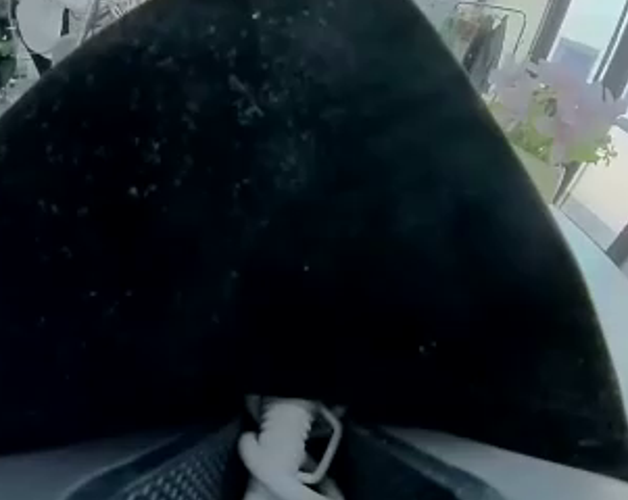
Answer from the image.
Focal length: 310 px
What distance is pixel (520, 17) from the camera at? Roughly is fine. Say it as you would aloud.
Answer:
two hundred thirty-four centimetres
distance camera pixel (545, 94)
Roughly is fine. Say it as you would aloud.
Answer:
twenty-eight centimetres
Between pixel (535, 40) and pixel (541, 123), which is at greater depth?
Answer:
pixel (535, 40)
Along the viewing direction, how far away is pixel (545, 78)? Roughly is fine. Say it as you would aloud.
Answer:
twenty-eight centimetres
